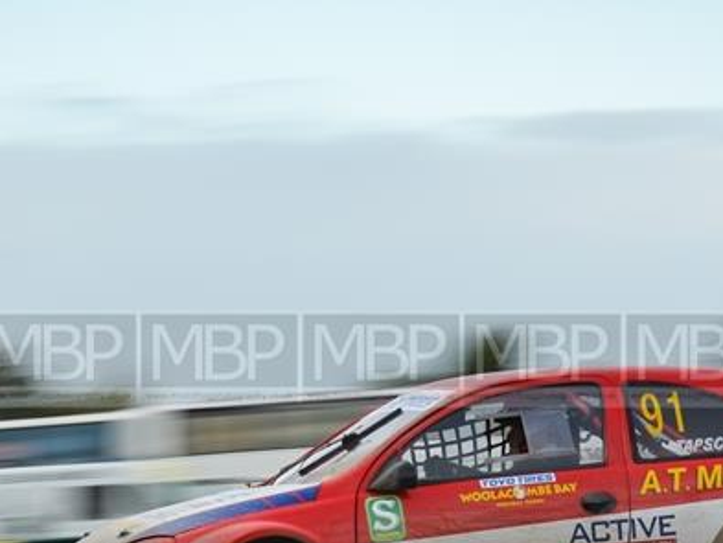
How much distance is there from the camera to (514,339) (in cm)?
6067

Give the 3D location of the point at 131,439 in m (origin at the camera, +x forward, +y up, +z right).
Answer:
(48.29, -2.08, -2.86)

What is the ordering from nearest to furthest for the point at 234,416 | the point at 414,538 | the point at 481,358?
1. the point at 414,538
2. the point at 234,416
3. the point at 481,358

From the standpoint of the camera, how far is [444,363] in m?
64.3

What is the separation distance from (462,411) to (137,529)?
6.31 feet

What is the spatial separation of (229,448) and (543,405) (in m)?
26.1

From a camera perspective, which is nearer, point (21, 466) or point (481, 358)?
point (21, 466)

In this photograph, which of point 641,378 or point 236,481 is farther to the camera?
point 236,481

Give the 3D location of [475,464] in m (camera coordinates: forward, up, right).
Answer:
(20.45, -1.02, 0.60)

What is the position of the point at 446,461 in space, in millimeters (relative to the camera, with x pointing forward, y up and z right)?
(20434, -997, 445)

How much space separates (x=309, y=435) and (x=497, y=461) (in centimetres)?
2567

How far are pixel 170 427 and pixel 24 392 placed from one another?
25547 millimetres

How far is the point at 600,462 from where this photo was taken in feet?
68.0

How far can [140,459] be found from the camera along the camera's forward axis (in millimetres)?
47943

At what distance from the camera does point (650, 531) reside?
20.7m

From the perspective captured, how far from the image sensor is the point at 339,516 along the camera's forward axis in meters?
20.0

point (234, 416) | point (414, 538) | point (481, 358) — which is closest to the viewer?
point (414, 538)

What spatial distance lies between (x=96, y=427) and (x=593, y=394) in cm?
2859

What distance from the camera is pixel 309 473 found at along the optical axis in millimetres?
20967

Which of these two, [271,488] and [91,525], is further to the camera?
[91,525]

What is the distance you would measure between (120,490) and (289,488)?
28277 millimetres

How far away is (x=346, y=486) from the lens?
20199 mm

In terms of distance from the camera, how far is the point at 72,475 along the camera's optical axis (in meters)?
48.8
